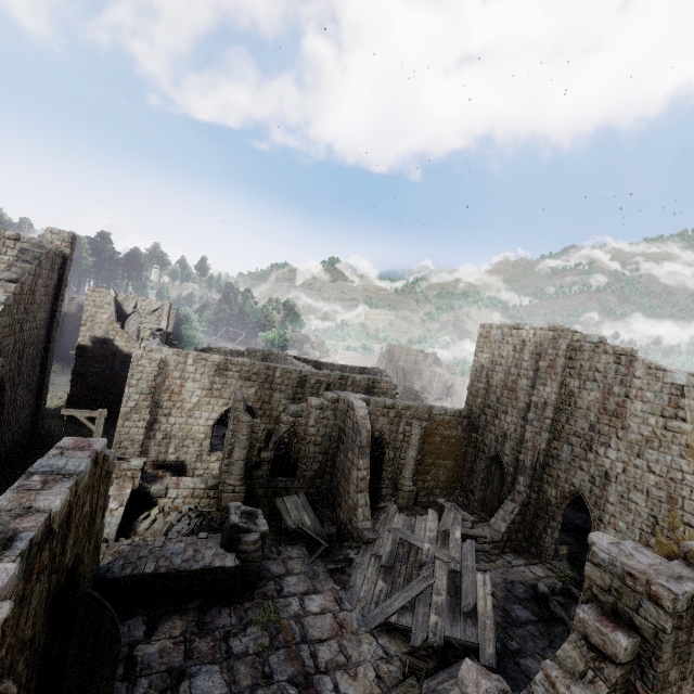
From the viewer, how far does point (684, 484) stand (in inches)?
526

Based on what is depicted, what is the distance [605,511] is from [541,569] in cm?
419

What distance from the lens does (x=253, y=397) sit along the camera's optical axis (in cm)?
2088

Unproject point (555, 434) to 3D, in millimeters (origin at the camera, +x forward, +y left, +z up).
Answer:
(18172, -10932, -4571)

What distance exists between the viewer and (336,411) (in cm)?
1886

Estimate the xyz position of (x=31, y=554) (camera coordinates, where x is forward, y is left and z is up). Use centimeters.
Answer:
(426, 387, -255)

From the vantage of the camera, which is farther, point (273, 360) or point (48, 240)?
point (273, 360)

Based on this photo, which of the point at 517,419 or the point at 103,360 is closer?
the point at 517,419

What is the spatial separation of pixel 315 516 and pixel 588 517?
1999 cm

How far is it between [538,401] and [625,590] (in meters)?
13.9

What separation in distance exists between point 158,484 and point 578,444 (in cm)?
2015

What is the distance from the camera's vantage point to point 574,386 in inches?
698

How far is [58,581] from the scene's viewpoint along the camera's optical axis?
5.75m

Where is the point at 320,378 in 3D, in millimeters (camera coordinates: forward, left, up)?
(22281, 1706, -2054)

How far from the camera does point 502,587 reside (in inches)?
580

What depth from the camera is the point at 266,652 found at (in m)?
9.72

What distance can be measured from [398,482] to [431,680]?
37.3ft

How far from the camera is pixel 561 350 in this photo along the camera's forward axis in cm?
1825

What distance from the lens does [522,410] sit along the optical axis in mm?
20188

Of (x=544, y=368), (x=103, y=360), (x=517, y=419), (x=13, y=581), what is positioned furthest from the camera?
(x=103, y=360)

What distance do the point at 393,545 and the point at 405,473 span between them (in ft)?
21.5

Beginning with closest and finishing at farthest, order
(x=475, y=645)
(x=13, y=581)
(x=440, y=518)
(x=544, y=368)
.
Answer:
1. (x=13, y=581)
2. (x=475, y=645)
3. (x=440, y=518)
4. (x=544, y=368)

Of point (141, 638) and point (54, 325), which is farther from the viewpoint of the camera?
point (54, 325)
